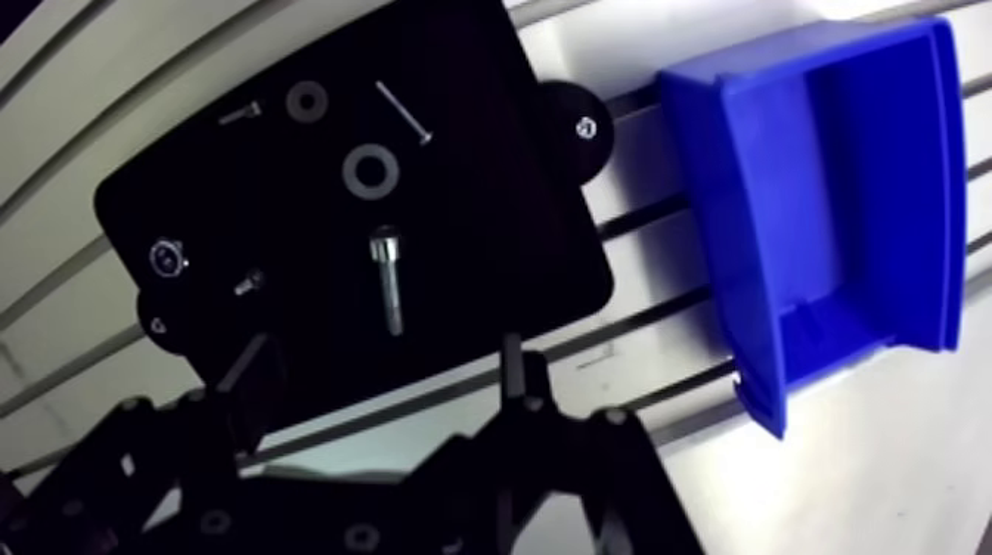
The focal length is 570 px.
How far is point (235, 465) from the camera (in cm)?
10.2
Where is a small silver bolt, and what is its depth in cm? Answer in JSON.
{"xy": [586, 127], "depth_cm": 21.4}
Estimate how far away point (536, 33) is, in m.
0.21
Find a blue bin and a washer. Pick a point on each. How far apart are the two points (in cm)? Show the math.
Blue bin: pixel (814, 111), depth ≈ 21.8 cm
Washer: pixel (369, 191), depth ≈ 22.7 cm
Offset across the image ≈ 20.2 cm
Depth offset = 22.7 − 21.8 = 0.9 cm
Distance = √(offset across the image² + depth offset²) = √(20.2² + 0.9²) = 20.2 cm
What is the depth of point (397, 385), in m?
0.26
